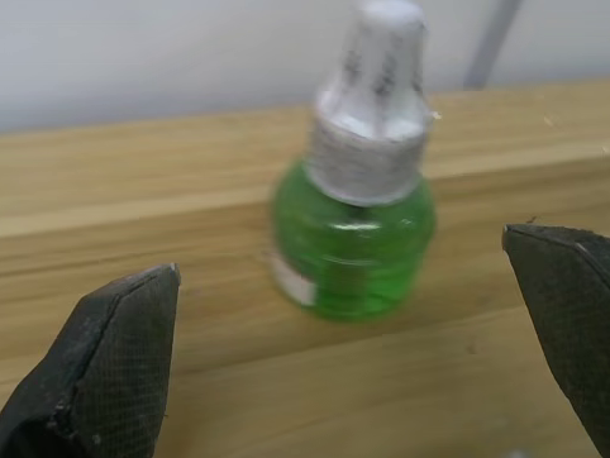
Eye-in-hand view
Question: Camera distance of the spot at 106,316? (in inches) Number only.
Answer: 2.9

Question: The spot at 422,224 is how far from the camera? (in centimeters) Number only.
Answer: 12.3

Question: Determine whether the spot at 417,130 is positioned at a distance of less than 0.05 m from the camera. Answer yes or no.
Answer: No.

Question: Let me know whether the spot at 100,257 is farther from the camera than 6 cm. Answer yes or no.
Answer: Yes.

